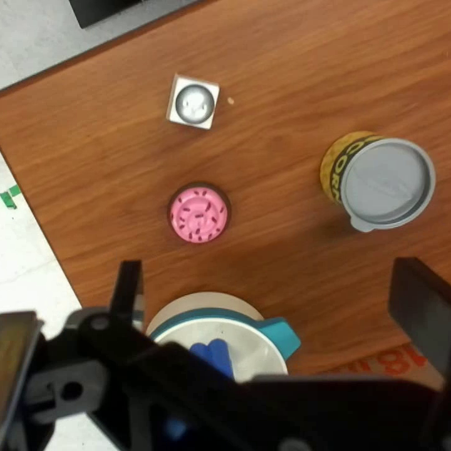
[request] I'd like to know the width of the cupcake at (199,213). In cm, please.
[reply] Looks like 4.8 centimetres.
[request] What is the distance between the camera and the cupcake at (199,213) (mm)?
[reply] Approximately 339 millimetres.
